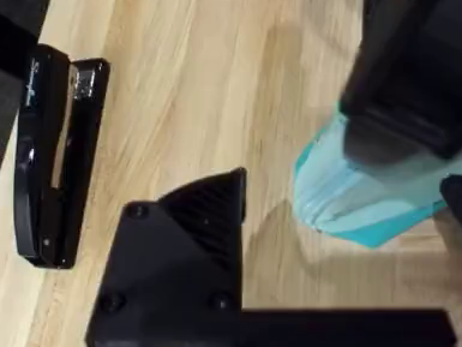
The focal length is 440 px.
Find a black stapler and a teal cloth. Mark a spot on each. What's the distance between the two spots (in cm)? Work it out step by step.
Black stapler: at (64, 91), depth ~ 36.1 cm
Teal cloth: at (363, 207), depth ~ 23.3 cm
Offset across the image ~ 22.7 cm
Depth offset = 36.1 - 23.3 = 12.8 cm
Distance = sqrt(offset across the image**2 + depth offset**2) = sqrt(22.7**2 + 12.8**2) = 26.1 cm
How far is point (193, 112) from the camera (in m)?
0.35
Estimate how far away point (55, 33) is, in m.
0.45
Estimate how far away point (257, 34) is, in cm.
35.2
